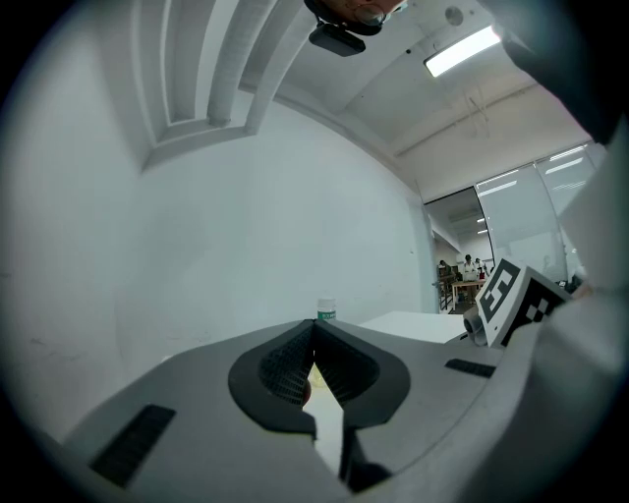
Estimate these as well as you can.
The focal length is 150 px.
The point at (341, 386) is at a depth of 0.072 meters.
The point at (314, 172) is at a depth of 0.961 meters.
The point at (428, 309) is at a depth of 1.758 meters.
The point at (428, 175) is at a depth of 2.274 meters.
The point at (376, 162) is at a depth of 1.607 meters.
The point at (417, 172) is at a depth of 2.431 meters.
